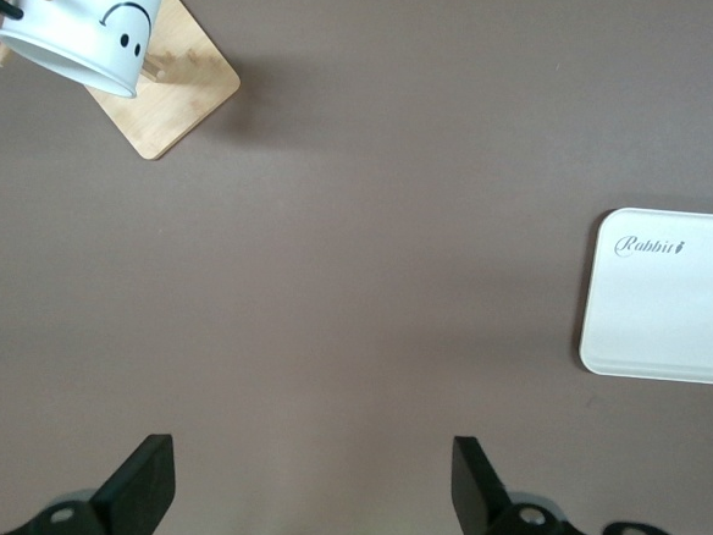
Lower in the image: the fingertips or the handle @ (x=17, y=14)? The fingertips.
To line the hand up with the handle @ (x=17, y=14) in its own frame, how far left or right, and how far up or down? Left by 20.4 centimeters; up by 22.5 centimeters.
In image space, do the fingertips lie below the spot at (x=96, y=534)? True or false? False.
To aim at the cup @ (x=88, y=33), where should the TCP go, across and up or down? Left by 16.4 centimeters; up by 21.8 centimeters.
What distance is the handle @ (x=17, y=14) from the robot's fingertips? 34.5 centimeters.
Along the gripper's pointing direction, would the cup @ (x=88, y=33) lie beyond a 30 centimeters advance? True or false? False.
